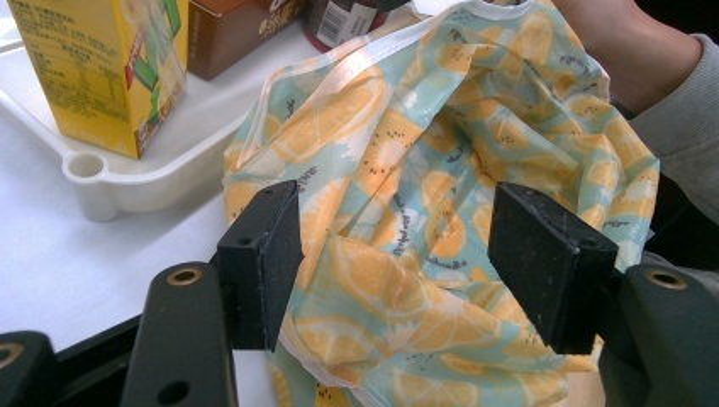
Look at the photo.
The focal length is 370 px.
Input: Check whether the distance from the camera to the point at (338, 336) exceeds 8 centimetres.
Output: yes
Input: I'd like to know which is nearer the camera: the point at (665, 72) or the point at (46, 224).
Output: The closer one is the point at (46, 224).
Input: Please report the distance between the lens and the point at (629, 61).
Output: About 28.4 centimetres from the camera.
Input: Which has the larger depth value, the point at (100, 309) or the point at (121, 153)?
Output: Looks like the point at (121, 153).
Input: Can you tell how far the point at (165, 58) is from the camera?
Output: I'd say 19.0 centimetres.
Input: How far does the point at (100, 309) sit from the point at (165, 58)?
Output: The distance is about 12.7 centimetres.
